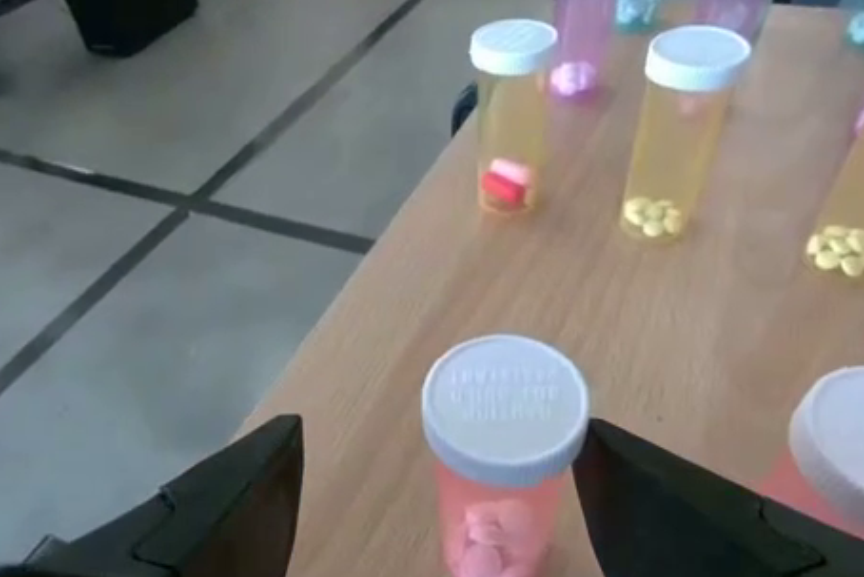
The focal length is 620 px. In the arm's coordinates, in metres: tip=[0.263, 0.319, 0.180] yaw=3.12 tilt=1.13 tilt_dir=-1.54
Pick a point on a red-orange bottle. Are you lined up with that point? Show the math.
Red-orange bottle: at (503, 465)
Spot straight below the gripper: (451, 447)
Error right in the picture ≈ 0.008 m
Error up in the picture ≈ -0.013 m
Picture right, in the arm's axes = (cos(yaw), sin(yaw)) = (cos(3.12), sin(3.12)) = (-1.000, 0.022)
Picture up, in the arm's axes = (-sin(yaw), cos(yaw)) = (-0.022, -1.000)
Move = error right × picture right + error up × picture up = 0.008 × (-1.000, 0.022) + (-0.013) × (-0.022, -1.000) = (-0.008, 0.013) m
Goal = tip + move = (0.263, 0.319) + (-0.008, 0.013) = (0.255, 0.332) m
Length of the move = √((-0.008)² + 0.013²) = 0.015 m
Lined up (within 0.02 m)? 0.015 < 0.02, so yes
